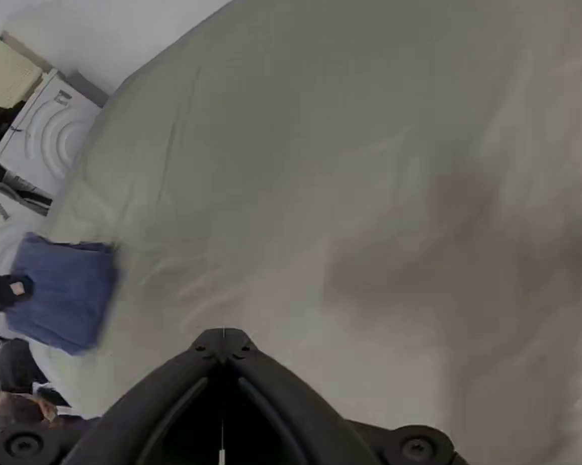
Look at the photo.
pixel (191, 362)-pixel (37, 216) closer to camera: Pixel (191, 362)
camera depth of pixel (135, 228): 15.4 in
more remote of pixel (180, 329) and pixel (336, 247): Pixel (180, 329)
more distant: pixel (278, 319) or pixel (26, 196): Pixel (26, 196)
